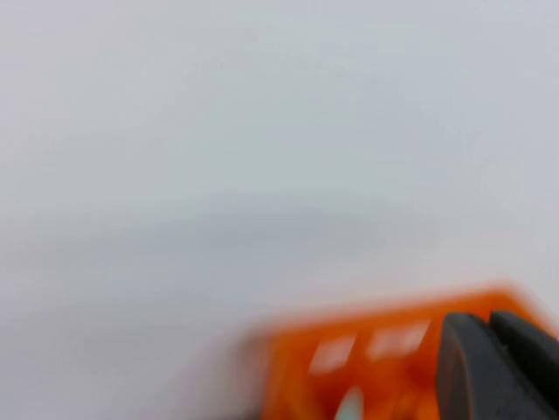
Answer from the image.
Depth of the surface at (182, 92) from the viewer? Its depth is about 29.3 cm.
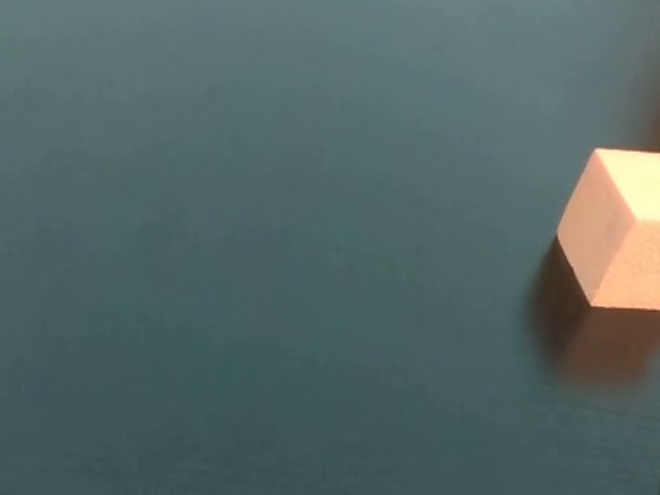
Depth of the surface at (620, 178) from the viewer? Its depth is about 33.6 cm.
